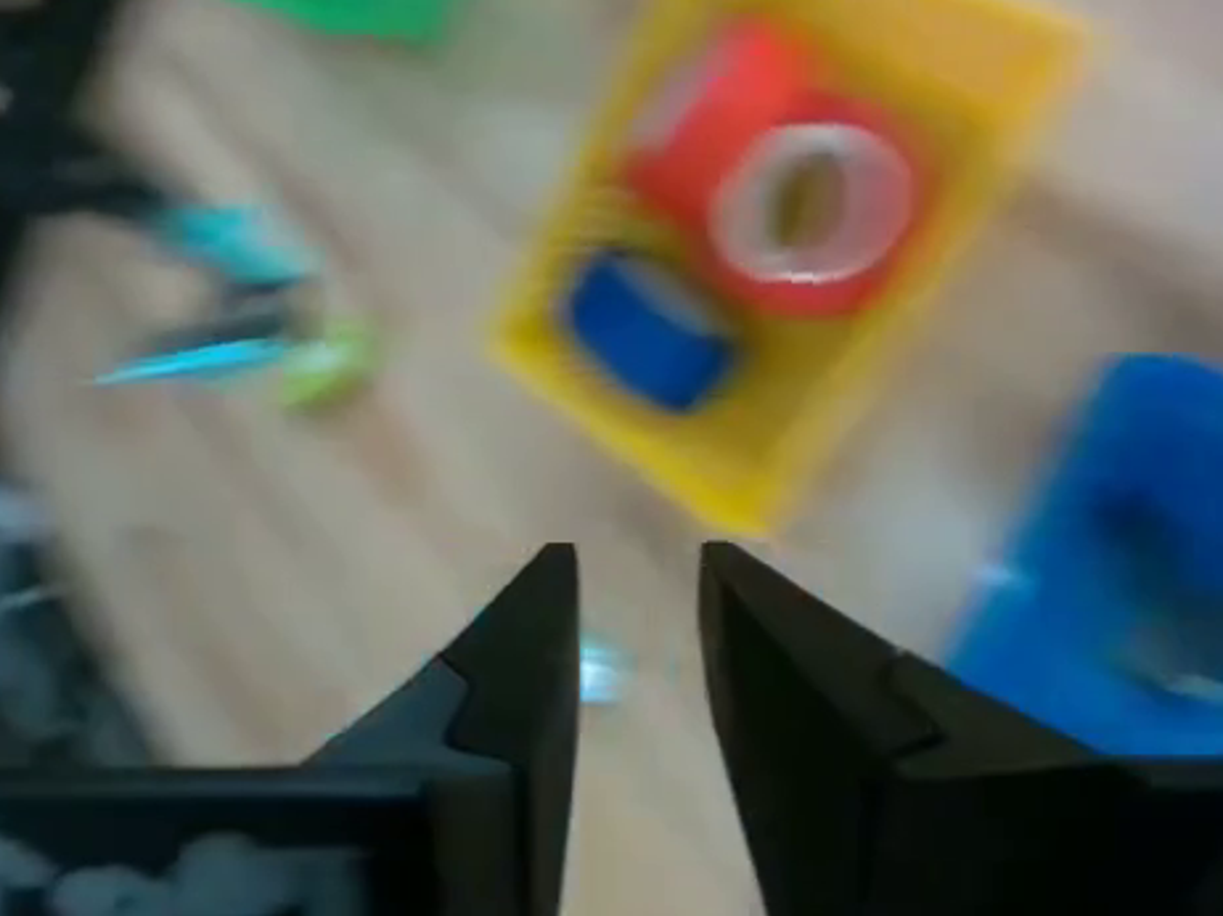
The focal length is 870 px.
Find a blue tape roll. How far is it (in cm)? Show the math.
Pixel: (647, 326)
Endpoints: (585, 264), (711, 389)
Apparent size = √((711 − 585)² + (389 − 264)²) = 177 px
True size ≈ 5.6 cm
Depth = focal length × true size ÷ apparent size = 870 × 5.6 ÷ 177 = 27.5 cm
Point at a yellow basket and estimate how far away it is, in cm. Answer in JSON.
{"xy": [935, 46], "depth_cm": 24.0}
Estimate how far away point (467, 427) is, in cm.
37.0
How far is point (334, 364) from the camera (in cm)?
39.2
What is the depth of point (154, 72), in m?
0.475
